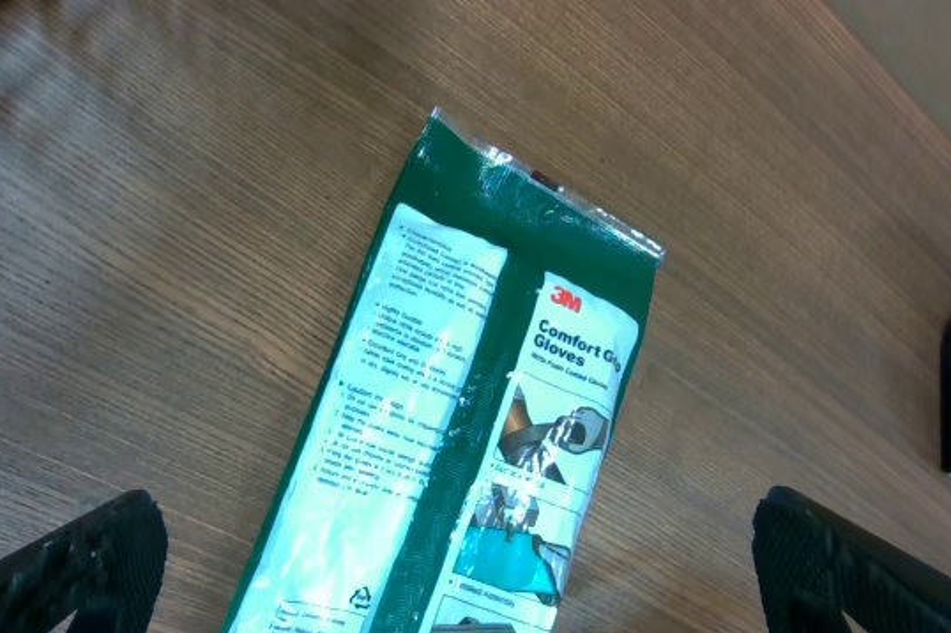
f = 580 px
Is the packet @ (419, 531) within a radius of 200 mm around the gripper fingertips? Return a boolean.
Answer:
True
